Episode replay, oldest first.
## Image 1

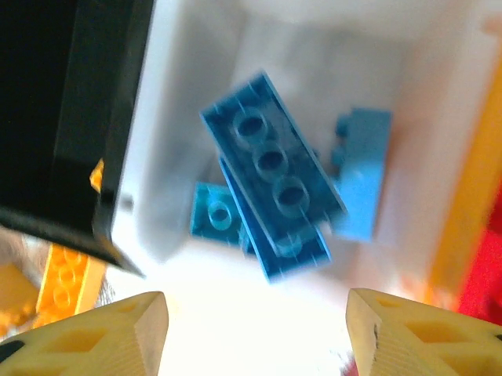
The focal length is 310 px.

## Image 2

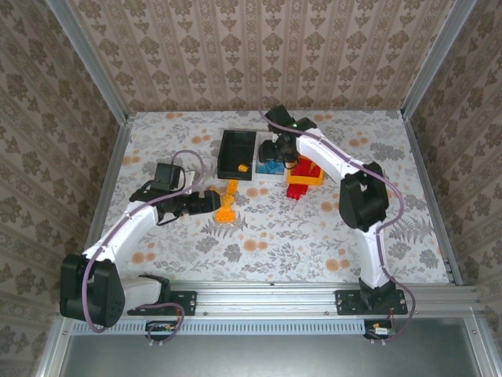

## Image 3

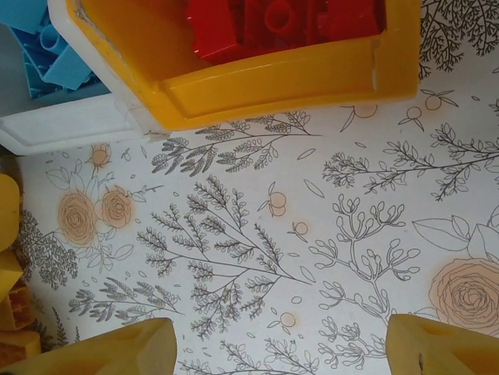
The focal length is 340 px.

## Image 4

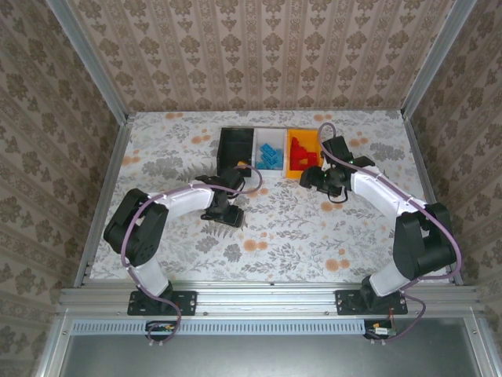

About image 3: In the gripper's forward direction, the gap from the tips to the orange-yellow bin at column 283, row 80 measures 7.7 centimetres.
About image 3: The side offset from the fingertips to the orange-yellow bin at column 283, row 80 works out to 0.2 centimetres right.
